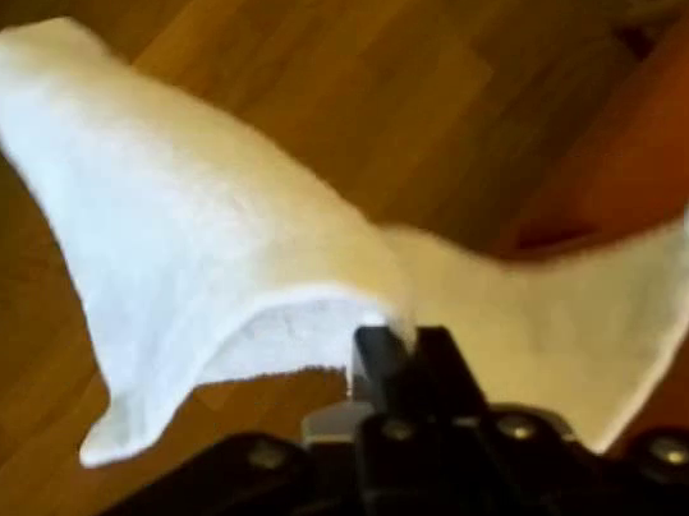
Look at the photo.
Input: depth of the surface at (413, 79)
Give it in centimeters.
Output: 137.2 centimeters.
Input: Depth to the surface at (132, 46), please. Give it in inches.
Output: 49.0 inches.
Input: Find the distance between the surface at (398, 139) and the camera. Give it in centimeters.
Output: 136.0 centimeters.
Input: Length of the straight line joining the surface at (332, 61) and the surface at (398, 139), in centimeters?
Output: 14.4 centimeters.
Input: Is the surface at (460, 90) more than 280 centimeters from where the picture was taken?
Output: No.
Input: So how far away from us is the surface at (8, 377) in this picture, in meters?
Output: 1.139 meters.
